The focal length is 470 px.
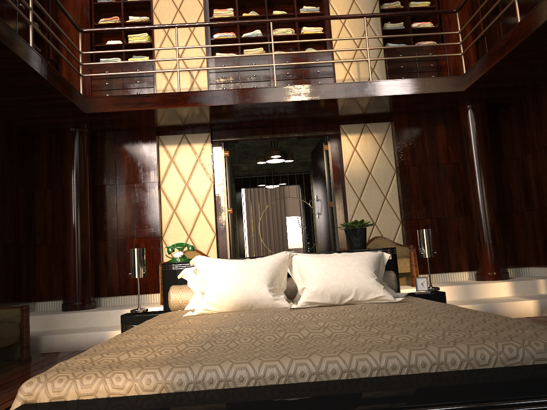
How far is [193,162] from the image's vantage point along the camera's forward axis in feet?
17.7

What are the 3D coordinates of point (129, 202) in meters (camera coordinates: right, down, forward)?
(-1.59, -0.03, 5.22)

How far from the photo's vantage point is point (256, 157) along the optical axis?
7.04 meters

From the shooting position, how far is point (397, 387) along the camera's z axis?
3.36 ft

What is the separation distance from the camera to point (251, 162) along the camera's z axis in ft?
23.4

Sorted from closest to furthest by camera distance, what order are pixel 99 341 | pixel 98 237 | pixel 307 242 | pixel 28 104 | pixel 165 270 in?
pixel 165 270, pixel 99 341, pixel 28 104, pixel 98 237, pixel 307 242

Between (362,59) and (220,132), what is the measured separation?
181 centimetres

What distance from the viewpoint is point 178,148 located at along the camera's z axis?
5413 mm

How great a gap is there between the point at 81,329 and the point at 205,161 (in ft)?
7.20

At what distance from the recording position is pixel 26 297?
4.88m

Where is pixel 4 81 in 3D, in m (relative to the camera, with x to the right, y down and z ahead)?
(-2.16, -0.99, 3.81)

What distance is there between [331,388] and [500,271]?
4.39 m

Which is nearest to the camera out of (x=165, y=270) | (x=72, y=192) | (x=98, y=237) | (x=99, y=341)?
(x=165, y=270)

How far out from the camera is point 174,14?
5598 millimetres

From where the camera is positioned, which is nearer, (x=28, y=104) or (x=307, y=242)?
(x=28, y=104)

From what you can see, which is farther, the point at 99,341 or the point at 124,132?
the point at 124,132

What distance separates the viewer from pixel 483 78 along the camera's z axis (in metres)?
4.48

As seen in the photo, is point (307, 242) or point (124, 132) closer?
point (124, 132)

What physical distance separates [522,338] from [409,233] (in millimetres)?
4131

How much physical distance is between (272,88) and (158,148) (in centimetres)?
155

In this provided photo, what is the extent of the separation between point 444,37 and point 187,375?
564 centimetres

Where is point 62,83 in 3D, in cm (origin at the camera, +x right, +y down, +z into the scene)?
(-185, -107, 416)

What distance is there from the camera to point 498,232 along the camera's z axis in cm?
490
